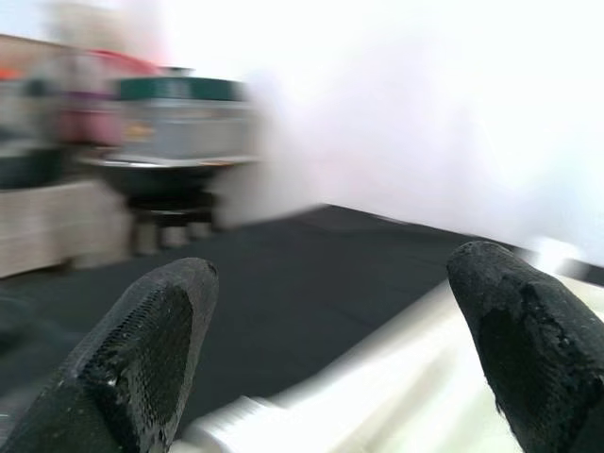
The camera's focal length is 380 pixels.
Tell which is farther away: pixel (299, 399) or pixel (351, 195).
pixel (351, 195)
